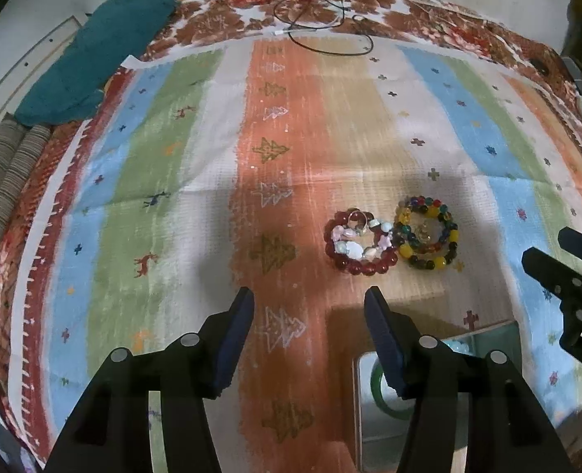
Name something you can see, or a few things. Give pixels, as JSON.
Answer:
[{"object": "thin black cable", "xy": [330, 53]}, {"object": "teal cloth", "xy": [111, 50]}]

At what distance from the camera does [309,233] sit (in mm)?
244

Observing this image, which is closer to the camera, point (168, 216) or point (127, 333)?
point (127, 333)

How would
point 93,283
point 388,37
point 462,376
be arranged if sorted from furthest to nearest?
point 388,37
point 93,283
point 462,376

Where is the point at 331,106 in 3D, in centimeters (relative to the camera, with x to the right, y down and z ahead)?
(5.6, -18.5, 32.3)

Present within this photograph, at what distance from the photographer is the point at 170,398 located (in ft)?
0.170

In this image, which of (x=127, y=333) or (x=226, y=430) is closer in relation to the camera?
(x=226, y=430)

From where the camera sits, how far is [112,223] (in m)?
0.262

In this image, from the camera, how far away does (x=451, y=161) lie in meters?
0.272

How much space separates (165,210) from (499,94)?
0.693m

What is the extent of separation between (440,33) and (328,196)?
704 millimetres

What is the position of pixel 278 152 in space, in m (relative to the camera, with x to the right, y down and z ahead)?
(-0.016, -0.098, 0.288)

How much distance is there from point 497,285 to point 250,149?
330 mm

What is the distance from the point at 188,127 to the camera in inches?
12.55

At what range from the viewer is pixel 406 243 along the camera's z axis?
0.778 ft

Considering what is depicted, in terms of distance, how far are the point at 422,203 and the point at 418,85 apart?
26.8 cm

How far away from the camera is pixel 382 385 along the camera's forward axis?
0.582 ft

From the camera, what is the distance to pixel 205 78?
1.226 feet
